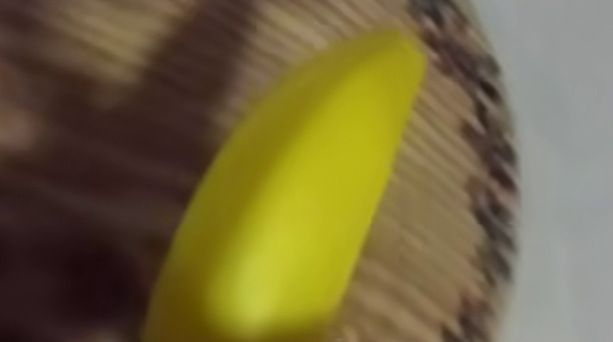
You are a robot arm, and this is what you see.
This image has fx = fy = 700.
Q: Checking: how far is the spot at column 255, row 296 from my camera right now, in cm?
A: 10.3 cm
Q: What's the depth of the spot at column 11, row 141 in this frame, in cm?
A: 19.7 cm
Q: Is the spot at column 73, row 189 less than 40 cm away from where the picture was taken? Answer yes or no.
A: Yes
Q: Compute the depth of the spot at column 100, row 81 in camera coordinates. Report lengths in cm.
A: 20.7 cm
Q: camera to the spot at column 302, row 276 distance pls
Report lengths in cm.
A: 10.6 cm
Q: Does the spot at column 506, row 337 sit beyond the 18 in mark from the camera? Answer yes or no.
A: No
